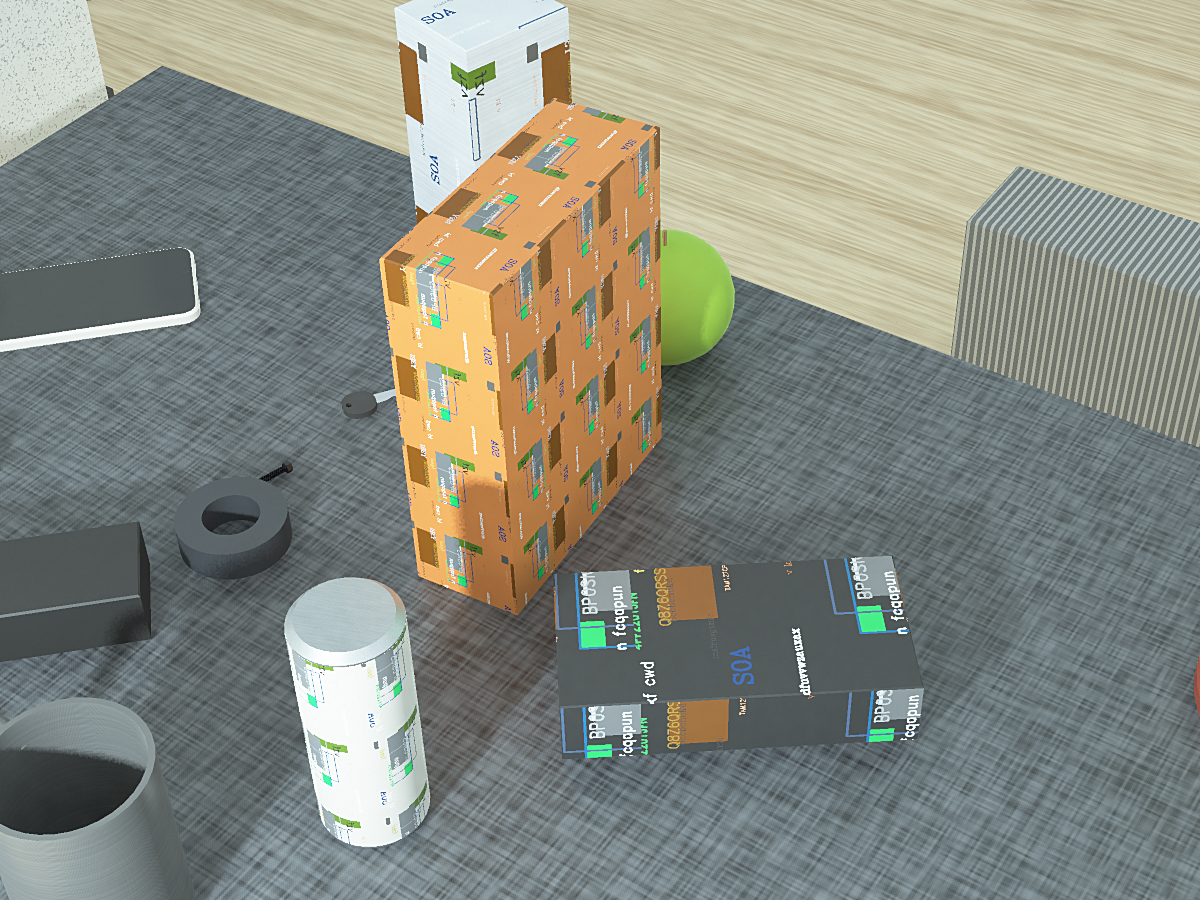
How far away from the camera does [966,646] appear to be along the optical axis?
996mm

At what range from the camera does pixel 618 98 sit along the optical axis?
120.06 inches

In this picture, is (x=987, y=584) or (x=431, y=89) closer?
(x=987, y=584)

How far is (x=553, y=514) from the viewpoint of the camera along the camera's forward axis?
3.348ft

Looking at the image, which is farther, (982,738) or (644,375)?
(644,375)

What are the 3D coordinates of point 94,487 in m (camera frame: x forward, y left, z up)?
(1.106, 0.289, -0.021)

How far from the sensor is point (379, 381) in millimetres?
1171

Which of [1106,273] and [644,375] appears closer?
[644,375]

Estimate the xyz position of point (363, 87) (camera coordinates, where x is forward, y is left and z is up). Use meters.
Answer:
(3.095, 0.379, 0.580)

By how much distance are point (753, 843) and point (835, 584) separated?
0.474 feet

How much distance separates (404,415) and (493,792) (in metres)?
0.191

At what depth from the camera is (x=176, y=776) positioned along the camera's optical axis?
3.102ft

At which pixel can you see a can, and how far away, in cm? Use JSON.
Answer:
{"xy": [359, 710], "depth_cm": 84.2}

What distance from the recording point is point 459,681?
98.7 centimetres

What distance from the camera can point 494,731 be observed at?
96.2 cm

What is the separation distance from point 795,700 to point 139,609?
34.1cm

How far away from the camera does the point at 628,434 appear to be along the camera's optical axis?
1.078 metres

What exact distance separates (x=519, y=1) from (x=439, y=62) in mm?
61
